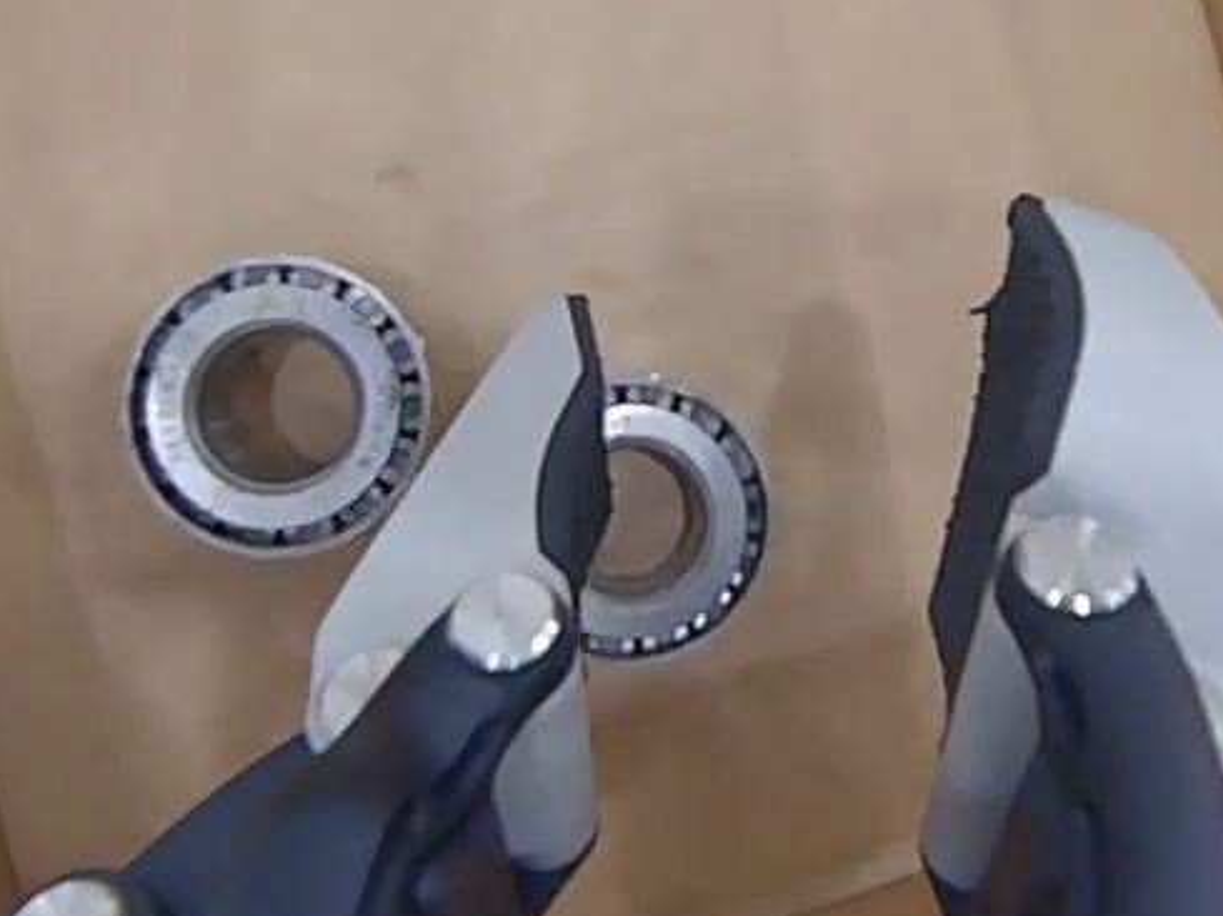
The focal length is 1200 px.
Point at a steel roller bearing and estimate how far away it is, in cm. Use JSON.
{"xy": [218, 466], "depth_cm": 15.1}
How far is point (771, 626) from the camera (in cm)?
17.1
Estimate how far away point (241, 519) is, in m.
0.150
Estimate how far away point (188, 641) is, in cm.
16.2
